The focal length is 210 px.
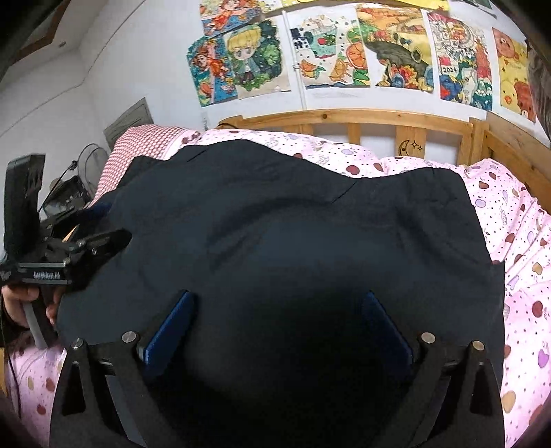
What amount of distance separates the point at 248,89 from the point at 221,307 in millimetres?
929

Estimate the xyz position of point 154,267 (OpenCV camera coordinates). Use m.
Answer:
(-0.087, 0.025, 0.131)

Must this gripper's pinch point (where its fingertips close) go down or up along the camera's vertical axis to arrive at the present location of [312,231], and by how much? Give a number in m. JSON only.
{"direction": "up", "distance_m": 0.037}

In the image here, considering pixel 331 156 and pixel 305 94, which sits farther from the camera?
pixel 305 94

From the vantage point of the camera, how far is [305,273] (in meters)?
0.12

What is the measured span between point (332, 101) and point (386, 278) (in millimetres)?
783

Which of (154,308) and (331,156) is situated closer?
(154,308)

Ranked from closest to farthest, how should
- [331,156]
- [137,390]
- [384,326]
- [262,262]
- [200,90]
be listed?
[137,390] < [384,326] < [262,262] < [331,156] < [200,90]

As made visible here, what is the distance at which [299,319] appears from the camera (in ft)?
0.35

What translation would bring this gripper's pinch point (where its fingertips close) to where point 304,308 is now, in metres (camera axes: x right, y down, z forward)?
(0.014, 0.005, -0.019)

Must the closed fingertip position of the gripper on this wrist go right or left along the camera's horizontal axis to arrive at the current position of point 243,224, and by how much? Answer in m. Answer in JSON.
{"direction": "left", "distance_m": 0.024}

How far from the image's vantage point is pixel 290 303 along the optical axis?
11.2 cm

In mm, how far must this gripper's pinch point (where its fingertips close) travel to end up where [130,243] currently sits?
128

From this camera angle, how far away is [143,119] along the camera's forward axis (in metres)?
1.08

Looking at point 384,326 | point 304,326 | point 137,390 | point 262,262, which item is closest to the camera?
point 137,390

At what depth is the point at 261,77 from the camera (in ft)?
2.31

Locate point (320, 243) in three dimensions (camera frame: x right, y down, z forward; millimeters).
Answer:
(27, 7, 133)

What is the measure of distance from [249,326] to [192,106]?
1163mm

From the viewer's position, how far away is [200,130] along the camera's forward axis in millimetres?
1000

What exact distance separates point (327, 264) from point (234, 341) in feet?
0.23

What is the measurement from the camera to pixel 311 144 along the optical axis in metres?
0.34

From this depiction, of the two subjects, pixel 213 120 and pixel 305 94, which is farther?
pixel 213 120

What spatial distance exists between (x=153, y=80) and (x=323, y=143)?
3.999 feet

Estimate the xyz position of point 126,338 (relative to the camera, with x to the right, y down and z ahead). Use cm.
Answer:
(-6.1, 4.3, 6.2)

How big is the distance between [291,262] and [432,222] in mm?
119

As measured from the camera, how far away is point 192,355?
0.09 metres

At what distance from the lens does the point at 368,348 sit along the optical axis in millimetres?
92
